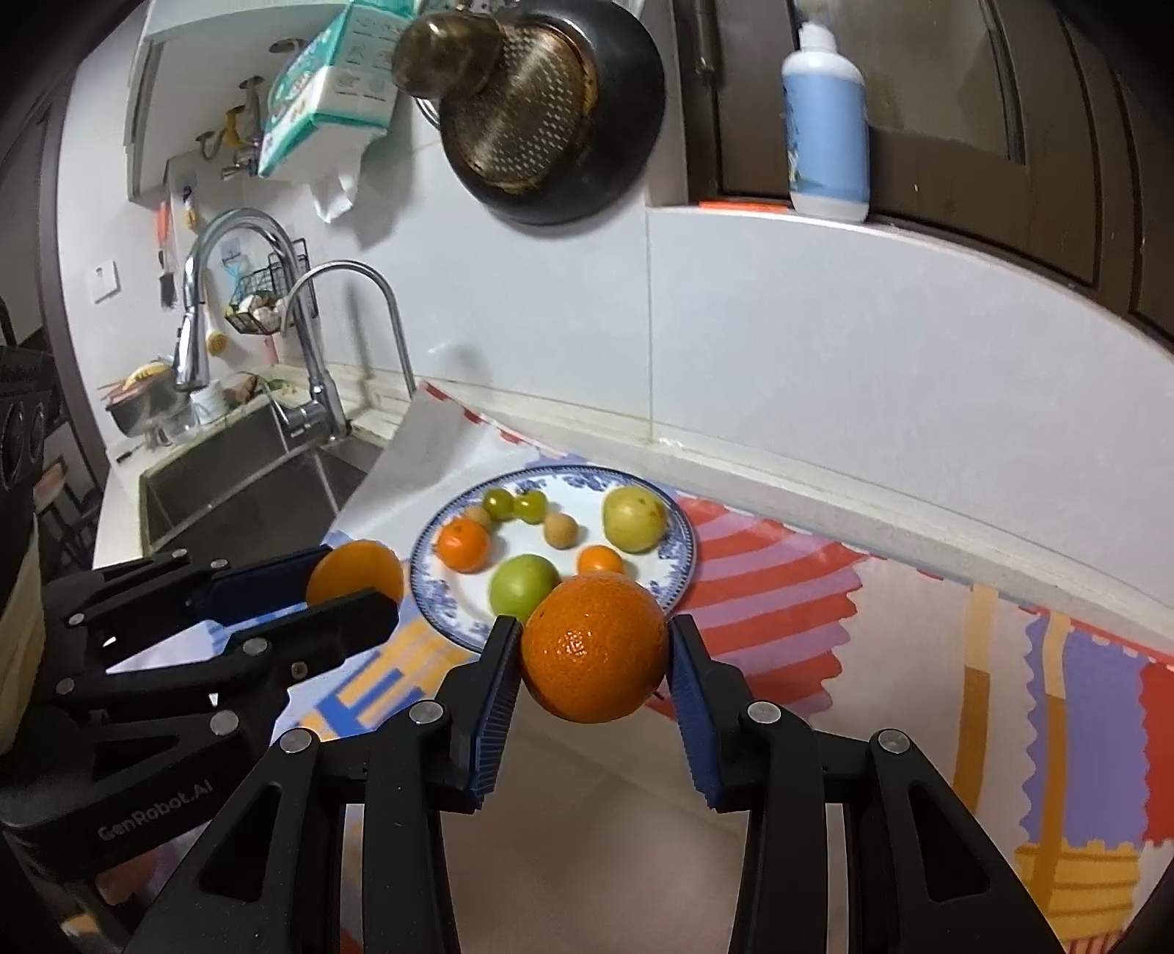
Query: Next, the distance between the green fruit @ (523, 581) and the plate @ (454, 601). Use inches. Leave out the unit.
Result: 3
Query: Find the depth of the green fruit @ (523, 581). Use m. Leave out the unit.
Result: 0.27
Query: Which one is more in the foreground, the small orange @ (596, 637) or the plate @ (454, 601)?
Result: small orange
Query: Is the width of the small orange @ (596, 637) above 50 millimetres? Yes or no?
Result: no
